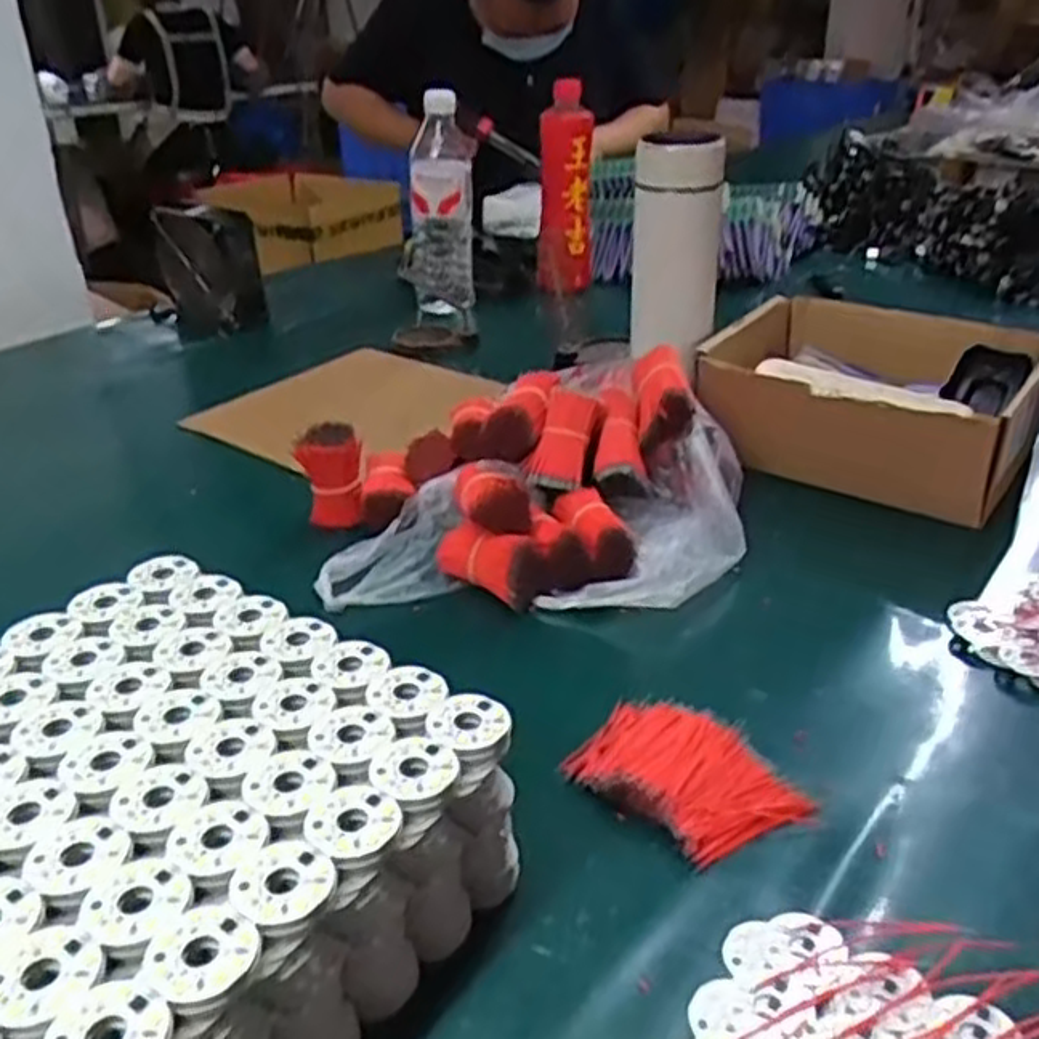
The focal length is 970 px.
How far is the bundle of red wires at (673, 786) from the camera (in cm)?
45.4
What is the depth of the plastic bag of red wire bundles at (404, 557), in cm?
65.4
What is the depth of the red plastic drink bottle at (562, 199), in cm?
113.9
